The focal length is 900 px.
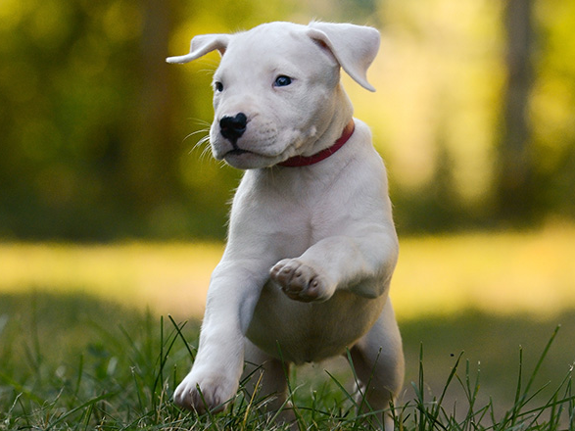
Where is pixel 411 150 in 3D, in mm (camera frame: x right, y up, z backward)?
(2211, 1159, -15981)

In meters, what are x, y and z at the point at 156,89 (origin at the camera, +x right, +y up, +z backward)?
(-2.11, 2.02, -14.35)

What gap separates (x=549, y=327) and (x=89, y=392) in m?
4.23

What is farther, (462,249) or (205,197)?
(205,197)

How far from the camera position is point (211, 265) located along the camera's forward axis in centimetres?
977

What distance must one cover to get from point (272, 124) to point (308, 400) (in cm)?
153

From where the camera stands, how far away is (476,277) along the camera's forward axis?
894cm

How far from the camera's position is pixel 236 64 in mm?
2921

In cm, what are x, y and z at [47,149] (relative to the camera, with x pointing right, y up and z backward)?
(-405, 112, -1504)

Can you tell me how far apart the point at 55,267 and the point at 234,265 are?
735 centimetres

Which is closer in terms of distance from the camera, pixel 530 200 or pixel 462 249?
pixel 462 249

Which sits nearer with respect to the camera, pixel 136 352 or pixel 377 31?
pixel 377 31

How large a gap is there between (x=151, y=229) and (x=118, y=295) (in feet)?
16.3

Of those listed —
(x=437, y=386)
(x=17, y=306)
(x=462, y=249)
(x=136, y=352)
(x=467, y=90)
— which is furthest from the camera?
(x=467, y=90)

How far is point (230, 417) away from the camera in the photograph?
2.90 meters

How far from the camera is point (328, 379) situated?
4435mm

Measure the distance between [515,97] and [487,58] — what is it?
408 centimetres

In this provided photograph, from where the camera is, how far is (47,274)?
30.7 feet

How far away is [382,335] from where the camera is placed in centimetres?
347

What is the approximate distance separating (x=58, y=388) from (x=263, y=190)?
4.46ft

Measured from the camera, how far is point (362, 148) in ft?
10.6

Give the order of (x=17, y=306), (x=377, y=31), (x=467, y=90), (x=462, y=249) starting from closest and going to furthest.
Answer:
(x=377, y=31)
(x=17, y=306)
(x=462, y=249)
(x=467, y=90)

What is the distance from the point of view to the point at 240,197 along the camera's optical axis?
325 cm
